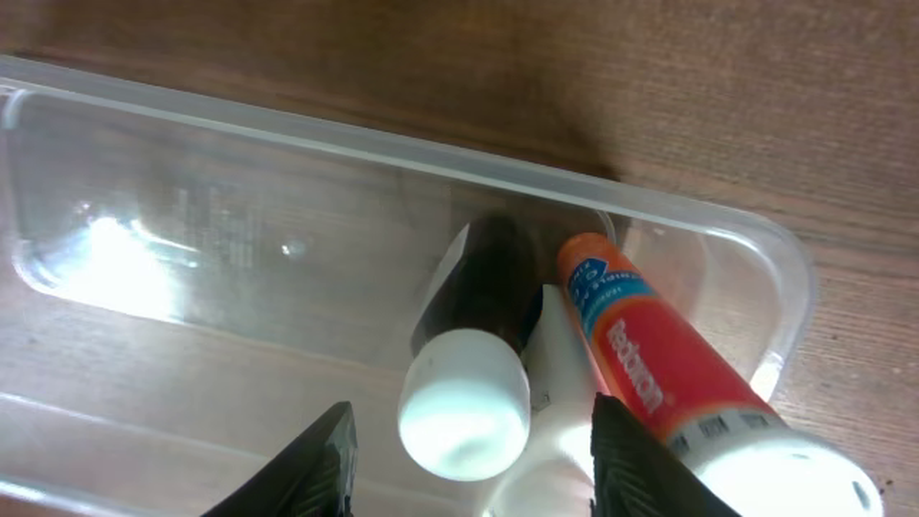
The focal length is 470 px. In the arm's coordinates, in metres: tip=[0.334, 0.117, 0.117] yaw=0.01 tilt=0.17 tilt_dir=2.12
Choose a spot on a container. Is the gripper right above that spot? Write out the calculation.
Container: pixel (227, 230)
Spot straight below the gripper: (456, 414)
Gap right in the picture ≈ -0.120 m
Gap up in the picture ≈ 0.010 m
Picture right, in the arm's axes = (cos(yaw), sin(yaw)) = (cos(0.01), sin(0.01)) = (1.000, 0.010)
Picture up, in the arm's axes = (-sin(yaw), cos(yaw)) = (-0.010, 1.000)
Move = gap right × picture right + gap up × picture up = -0.120 × (1.000, 0.010) + 0.010 × (-0.010, 1.000) = (-0.120, 0.009) m
Target = tip + move = (0.334, 0.117) + (-0.120, 0.009) = (0.214, 0.126) m
Length of the move = √((-0.120)² + 0.009²) = 0.120 m
Lined up (within 0.02 m)? 0.120 ≥ 0.02, so no
